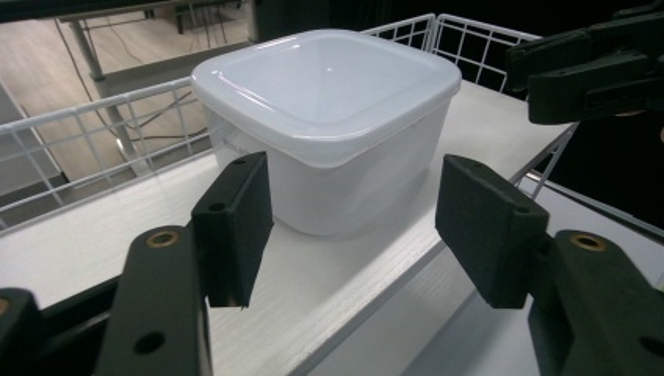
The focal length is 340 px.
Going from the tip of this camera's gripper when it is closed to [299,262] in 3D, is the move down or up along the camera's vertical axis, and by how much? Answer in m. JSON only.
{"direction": "down", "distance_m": 0.034}

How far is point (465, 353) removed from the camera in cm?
33.1

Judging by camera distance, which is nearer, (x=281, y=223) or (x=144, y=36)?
(x=281, y=223)

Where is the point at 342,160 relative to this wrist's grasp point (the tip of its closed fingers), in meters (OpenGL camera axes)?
(-0.006, 0.013, -0.029)

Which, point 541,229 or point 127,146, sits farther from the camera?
point 127,146

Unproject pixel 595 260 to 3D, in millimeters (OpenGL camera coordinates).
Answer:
(51, -14, -65)

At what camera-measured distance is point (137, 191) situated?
20.0 centimetres

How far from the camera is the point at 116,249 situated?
169 mm

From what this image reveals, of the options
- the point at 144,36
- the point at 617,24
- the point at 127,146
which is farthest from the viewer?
the point at 144,36

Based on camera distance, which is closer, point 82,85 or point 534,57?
point 534,57

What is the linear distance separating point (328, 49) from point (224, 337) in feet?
0.567

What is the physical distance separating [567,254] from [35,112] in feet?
7.865

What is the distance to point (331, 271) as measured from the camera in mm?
161

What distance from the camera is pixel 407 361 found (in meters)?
0.310

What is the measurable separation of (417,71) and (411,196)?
0.072 meters

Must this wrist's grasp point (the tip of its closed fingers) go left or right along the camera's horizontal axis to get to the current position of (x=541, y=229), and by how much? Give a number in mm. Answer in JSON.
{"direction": "right", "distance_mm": 37}

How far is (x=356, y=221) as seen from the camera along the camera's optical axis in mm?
183

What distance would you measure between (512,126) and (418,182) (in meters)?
0.115

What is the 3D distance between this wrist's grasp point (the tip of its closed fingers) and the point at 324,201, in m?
0.055

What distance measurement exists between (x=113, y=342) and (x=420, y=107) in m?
0.152

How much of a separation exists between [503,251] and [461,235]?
0.061ft

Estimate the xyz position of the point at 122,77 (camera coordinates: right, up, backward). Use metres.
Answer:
(-0.854, 0.452, -1.377)

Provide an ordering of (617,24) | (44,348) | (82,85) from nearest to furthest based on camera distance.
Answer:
(44,348), (617,24), (82,85)

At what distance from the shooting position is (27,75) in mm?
2097

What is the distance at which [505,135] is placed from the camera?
259 mm

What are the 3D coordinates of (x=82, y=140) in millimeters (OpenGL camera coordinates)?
(-1227, 236, -1654)

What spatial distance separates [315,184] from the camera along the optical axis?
0.520 feet
